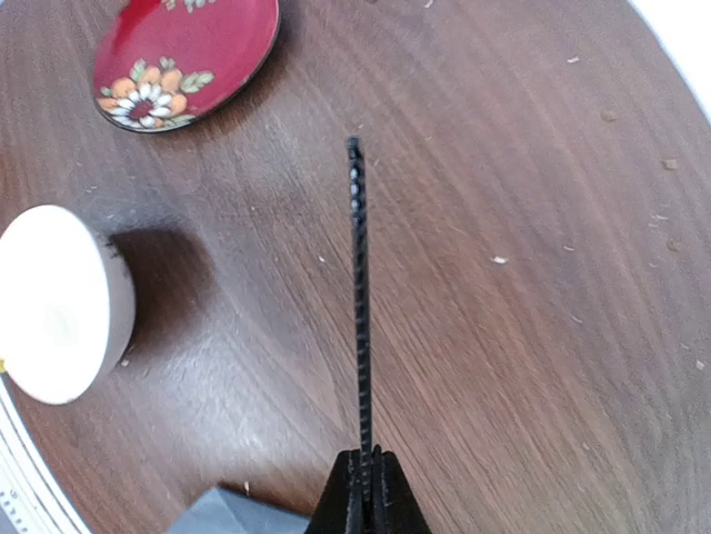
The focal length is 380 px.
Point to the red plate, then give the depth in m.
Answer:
(183,50), 0.230 m

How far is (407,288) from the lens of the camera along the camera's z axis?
230 millimetres

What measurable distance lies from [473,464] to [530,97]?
262 mm

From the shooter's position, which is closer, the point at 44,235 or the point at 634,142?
the point at 44,235

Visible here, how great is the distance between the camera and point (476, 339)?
9.02 inches

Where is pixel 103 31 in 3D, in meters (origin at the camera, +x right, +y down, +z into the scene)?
(-0.231, -0.209, 0.239)

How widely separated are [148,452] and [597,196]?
1.240 feet

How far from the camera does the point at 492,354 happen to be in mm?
229

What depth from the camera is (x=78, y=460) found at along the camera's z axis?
0.728 feet

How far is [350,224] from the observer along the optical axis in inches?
9.08

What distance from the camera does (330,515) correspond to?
62 millimetres

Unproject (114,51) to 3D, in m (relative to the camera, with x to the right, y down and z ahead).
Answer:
(-0.197, -0.170, 0.224)

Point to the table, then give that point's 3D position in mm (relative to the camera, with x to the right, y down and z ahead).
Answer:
(556, 289), at (131, 17, 231)

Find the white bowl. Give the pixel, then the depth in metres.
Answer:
(50, 306), 0.170 metres

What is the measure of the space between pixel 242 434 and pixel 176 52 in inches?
10.97

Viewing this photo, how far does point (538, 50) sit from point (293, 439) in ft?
1.098

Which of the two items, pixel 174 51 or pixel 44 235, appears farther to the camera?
pixel 174 51

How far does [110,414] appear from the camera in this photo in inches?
8.83

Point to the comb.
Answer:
(359,300)

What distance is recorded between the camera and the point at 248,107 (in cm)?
23.5

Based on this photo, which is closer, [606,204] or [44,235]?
[44,235]
